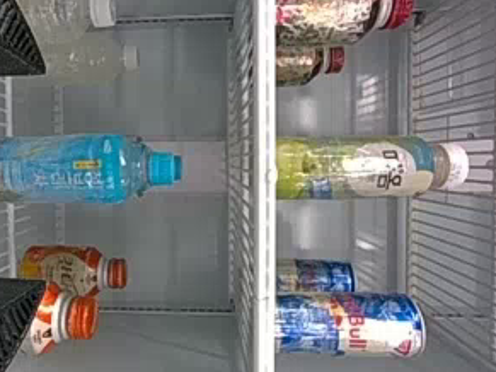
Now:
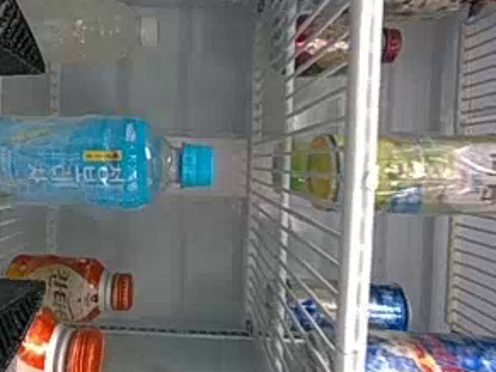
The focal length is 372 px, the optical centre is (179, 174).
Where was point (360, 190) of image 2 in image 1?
[264, 182]
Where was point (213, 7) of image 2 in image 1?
[191, 27]
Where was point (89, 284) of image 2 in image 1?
[89, 267]
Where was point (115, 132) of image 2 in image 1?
[96, 146]
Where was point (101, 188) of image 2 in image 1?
[87, 189]
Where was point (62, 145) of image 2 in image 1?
[57, 158]
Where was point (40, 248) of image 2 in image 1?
[51, 238]
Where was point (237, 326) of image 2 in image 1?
[223, 305]
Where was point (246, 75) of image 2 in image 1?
[222, 85]
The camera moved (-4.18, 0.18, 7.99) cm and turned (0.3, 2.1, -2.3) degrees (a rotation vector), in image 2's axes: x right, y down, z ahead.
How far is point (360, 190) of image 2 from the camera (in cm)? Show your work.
Same point in image 1: (264, 182)
Lens distortion: small
Without the rotation = (264, 182) rotated by (-0.3, -2.1, 2.3) degrees = (249, 187)
Parallax in x = 249 - 360 = -111 px
Pixels from centre = 249 - 179 = 70 px
Depth = (focal length · move right - pixels from centre · move ahead) / parallax = (372 · (-4.18) - 70 · 7.99) / (-111) = (-1554.96 - 559.3) / (-111) = -2114.26 / (-111) = 19.0 cm
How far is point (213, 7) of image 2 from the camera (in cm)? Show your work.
Same point in image 1: (191, 27)
Lens distortion: small
Without the rotation = (191, 27) rotated by (-0.3, -2.1, 2.3) degrees = (183, 30)
Parallax in x = 183 - 213 = -30 px
Pixels from centre = 183 - 179 = 4 px
Depth = (focal length · move right - pixels from centre · move ahead) / parallax = (372 · (-4.18) - 4 · 7.99) / (-30) = (-1554.96 - 31.96) / (-30) = -1586.92 / (-30) = 52.9 cm
